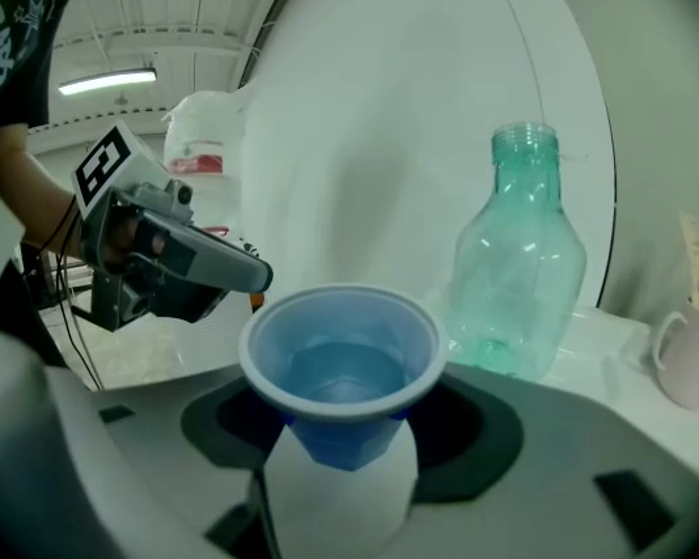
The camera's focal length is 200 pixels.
**Question:** Taking depth into account, what's the distance between the spot at (443, 214) and the spot at (517, 261)? A rough figure will do.
**Answer:** The segment joining the spot at (443, 214) and the spot at (517, 261) has a length of 215 mm.

**Question:** Estimate the camera's range to the spot at (314, 359). A rough figure will do.
**Answer:** In this image, the depth of the spot at (314, 359) is roughly 107 mm.

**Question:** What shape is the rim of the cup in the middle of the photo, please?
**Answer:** Round, like a circle.

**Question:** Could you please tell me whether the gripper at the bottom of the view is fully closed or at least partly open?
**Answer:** The gripper is partly open, with its jaws kept apart.

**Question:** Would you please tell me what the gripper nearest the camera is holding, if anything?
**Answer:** It is holding a blue cup.

**Question:** Depth check: is the spot at (517, 261) in front of the cup at (343, 359) from the camera's point of view? Yes or no?
**Answer:** No

**Question:** Between the cup at (343, 359) and the spot at (347, 104), what's the distance? A rough figure will do.
**Answer:** The straight-line distance between the cup at (343, 359) and the spot at (347, 104) is 634 mm.

